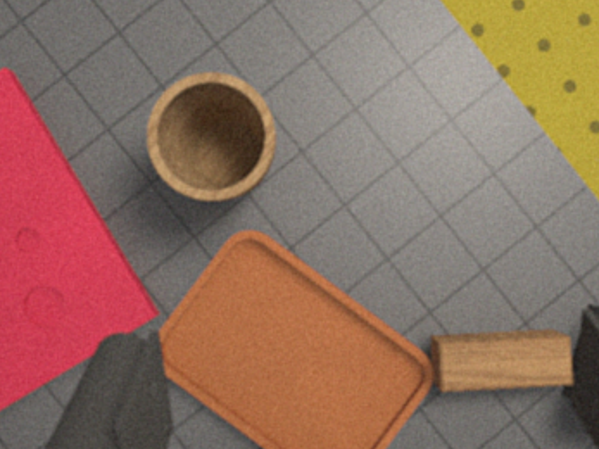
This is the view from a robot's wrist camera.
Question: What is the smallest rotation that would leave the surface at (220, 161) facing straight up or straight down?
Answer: about 0 deg

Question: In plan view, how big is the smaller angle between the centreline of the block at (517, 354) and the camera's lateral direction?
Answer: about 3 deg

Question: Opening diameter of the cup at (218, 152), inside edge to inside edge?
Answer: about 5 cm

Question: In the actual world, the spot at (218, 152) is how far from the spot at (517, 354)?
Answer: about 21 cm

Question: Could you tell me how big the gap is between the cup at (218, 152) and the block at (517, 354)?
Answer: about 13 cm

